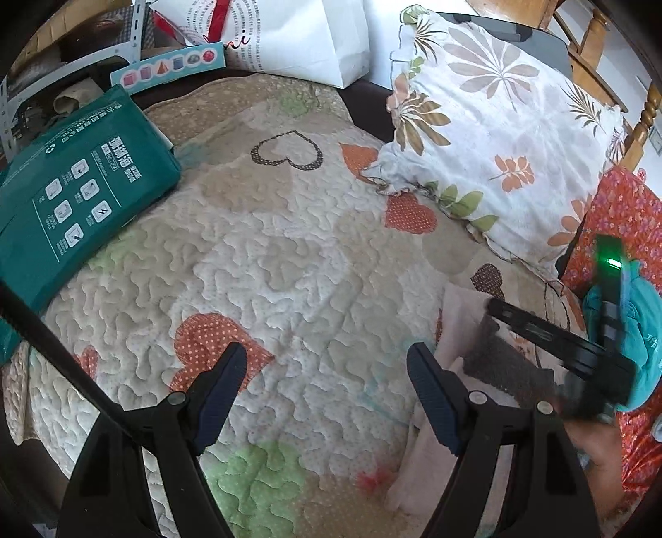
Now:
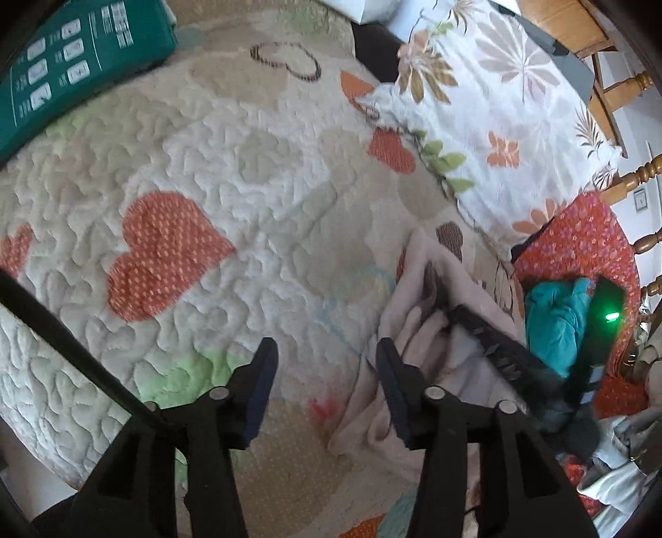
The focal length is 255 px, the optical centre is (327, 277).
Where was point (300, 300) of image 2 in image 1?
[341, 388]
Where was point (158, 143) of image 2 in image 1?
[189, 270]
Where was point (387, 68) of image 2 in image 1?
[384, 123]
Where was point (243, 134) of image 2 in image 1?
[263, 245]
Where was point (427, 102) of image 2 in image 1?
[428, 150]
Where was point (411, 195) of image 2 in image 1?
[438, 252]
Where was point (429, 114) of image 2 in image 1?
[434, 161]
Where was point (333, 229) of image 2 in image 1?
[364, 315]
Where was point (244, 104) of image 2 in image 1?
[258, 214]
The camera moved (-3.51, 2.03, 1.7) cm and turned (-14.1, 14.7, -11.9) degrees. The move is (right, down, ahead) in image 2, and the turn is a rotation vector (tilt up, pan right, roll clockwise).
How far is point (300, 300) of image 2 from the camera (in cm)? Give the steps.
In image 1: (341, 388)
Lens distortion: too large to triangulate
Estimated depth ≈ 19.4 cm
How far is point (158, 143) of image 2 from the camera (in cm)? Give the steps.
In image 1: (189, 270)
Lens distortion: too large to triangulate
Estimated depth ≈ 14.6 cm
